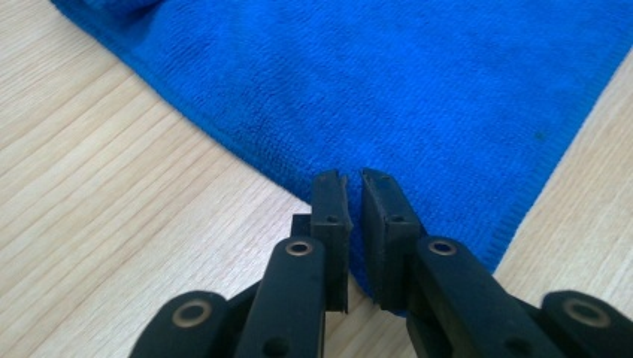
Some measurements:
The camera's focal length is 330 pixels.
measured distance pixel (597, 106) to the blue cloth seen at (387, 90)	8.4 cm
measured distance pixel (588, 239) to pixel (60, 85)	21.6 cm
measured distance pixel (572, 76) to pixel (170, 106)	16.8 cm
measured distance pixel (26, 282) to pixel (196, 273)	5.9 cm
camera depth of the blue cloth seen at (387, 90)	13.3 cm
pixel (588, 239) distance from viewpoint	11.0 cm
